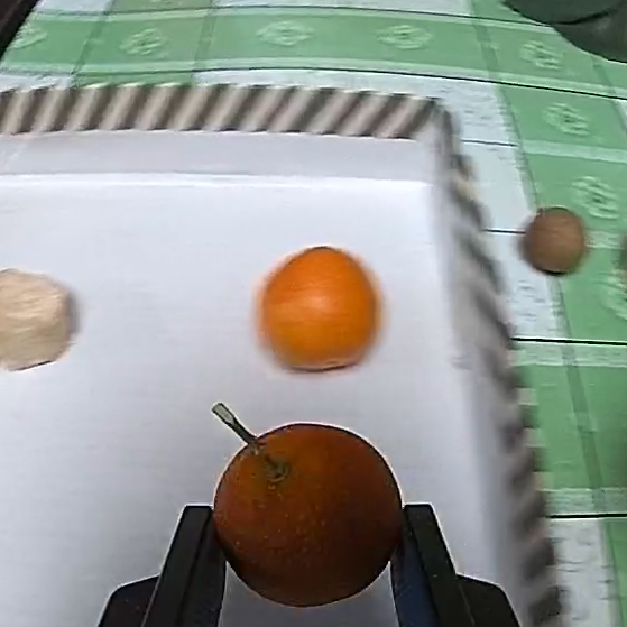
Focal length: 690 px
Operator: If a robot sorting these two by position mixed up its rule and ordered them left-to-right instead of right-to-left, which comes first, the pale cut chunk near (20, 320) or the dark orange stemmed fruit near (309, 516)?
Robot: the pale cut chunk
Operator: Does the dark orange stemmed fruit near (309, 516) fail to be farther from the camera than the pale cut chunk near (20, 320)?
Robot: yes
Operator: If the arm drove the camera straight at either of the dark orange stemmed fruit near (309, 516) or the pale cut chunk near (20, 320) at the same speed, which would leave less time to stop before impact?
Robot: the dark orange stemmed fruit
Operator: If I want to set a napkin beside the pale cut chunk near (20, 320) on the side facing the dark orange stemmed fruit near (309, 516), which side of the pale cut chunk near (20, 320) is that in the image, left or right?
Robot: right
